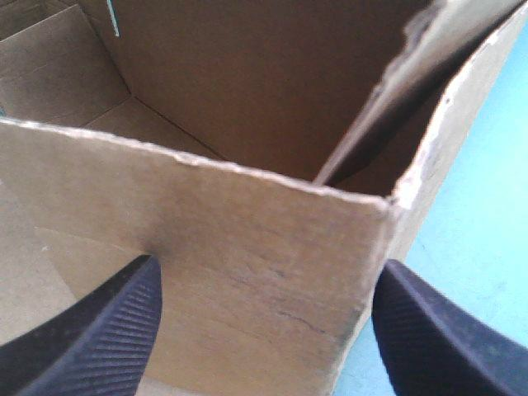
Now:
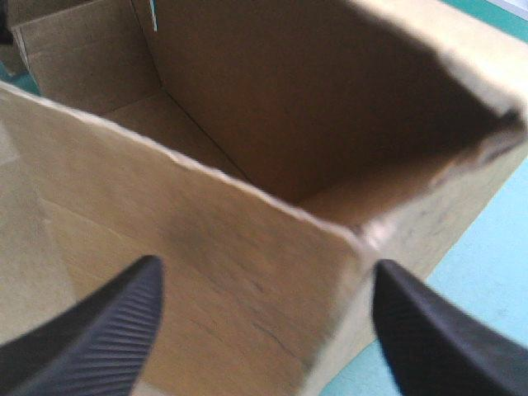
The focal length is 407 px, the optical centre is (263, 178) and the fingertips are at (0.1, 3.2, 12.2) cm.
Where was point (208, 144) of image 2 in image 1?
[187, 140]
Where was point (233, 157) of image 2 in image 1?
[215, 147]
